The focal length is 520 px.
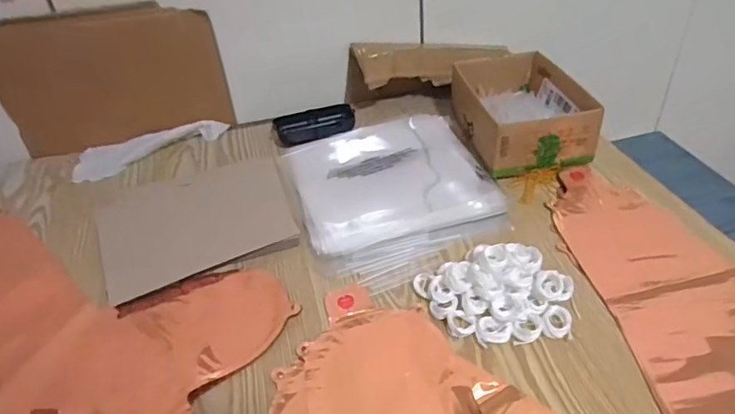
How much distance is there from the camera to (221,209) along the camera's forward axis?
0.60 metres

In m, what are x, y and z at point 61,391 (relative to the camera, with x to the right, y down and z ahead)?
(-0.248, 0.150, 0.419)

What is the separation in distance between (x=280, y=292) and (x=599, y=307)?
0.950 ft

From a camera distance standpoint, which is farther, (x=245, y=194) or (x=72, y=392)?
(x=245, y=194)

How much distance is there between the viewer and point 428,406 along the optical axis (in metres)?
0.39

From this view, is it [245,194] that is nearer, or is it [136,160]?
[245,194]

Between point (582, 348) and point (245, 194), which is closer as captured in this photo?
point (582, 348)

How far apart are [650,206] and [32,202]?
0.73 m

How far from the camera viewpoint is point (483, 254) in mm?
468

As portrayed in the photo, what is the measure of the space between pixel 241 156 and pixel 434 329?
380 mm

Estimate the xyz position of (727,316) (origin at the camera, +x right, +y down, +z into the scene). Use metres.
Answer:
(0.297, 0.090, 0.426)

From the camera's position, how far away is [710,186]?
60.7 centimetres

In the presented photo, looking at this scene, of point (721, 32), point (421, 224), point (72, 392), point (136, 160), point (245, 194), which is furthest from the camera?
point (721, 32)

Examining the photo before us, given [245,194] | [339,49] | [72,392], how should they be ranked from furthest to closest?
[339,49] → [245,194] → [72,392]

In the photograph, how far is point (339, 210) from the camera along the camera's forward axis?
576 millimetres

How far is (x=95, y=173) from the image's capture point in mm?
689

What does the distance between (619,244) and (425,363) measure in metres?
0.24

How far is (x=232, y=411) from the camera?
40.2cm

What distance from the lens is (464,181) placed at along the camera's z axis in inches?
23.07

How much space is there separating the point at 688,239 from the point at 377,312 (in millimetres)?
311

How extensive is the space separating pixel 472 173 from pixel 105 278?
411 millimetres

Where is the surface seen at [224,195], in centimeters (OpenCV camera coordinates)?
(-17.0, -1.3, 61.5)

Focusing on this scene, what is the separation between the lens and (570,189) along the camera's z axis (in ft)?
1.90
